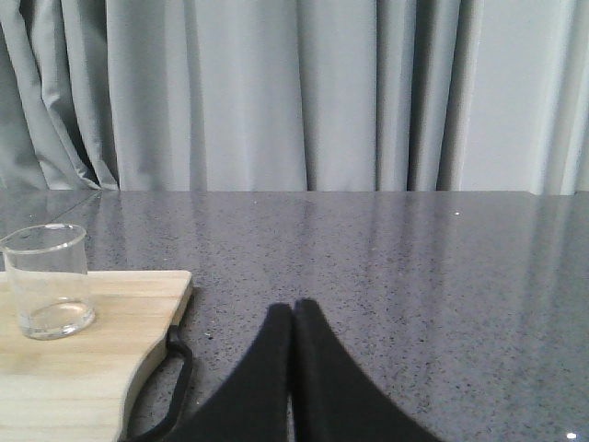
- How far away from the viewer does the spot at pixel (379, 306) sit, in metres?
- 0.365 metres.
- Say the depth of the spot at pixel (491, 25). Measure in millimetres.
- 658 millimetres.
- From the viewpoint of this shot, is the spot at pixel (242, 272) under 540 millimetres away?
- Yes.
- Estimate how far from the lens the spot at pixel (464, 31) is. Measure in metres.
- 0.672 metres.
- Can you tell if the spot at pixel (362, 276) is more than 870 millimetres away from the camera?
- No.
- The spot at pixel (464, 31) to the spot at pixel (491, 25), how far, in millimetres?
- 38 millimetres.
